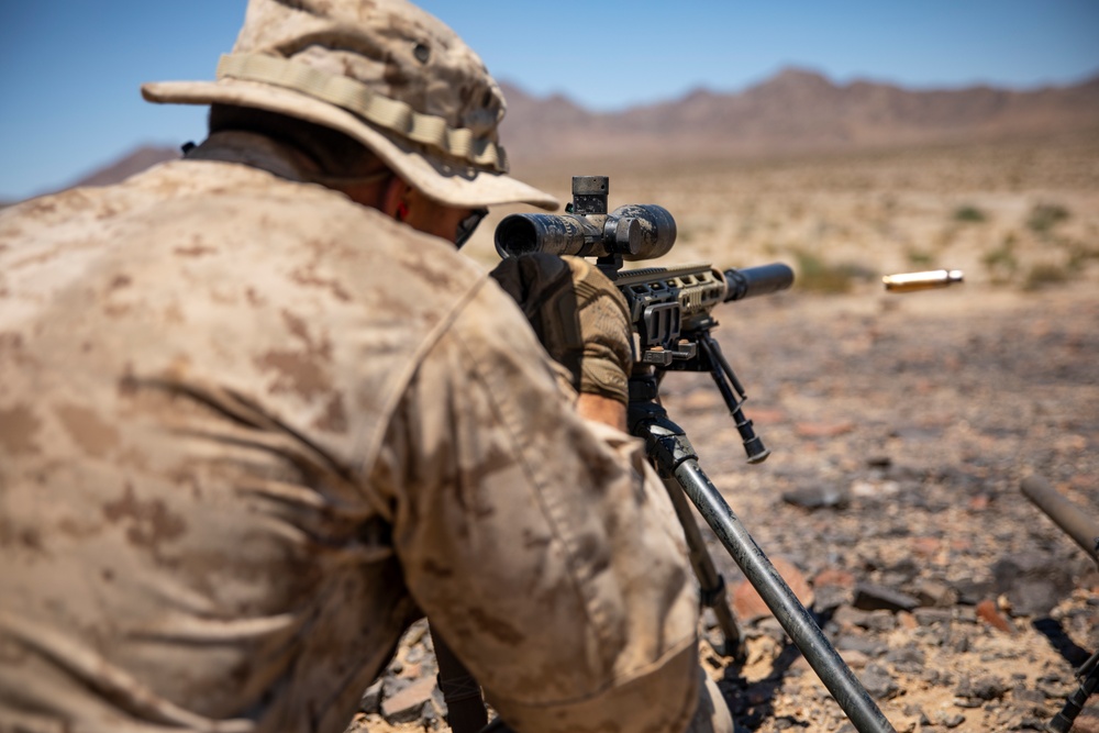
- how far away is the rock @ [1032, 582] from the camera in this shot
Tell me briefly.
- The rock @ [1032, 582] has a depth from the camera of 5.1 ft.
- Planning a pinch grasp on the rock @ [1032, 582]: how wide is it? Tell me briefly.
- The width across the rock @ [1032, 582] works out to 0.3 ft.
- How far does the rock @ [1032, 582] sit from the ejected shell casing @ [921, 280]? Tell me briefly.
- The real-world distance between the ejected shell casing @ [921, 280] and the rock @ [1032, 582] is approximately 1.5 ft.
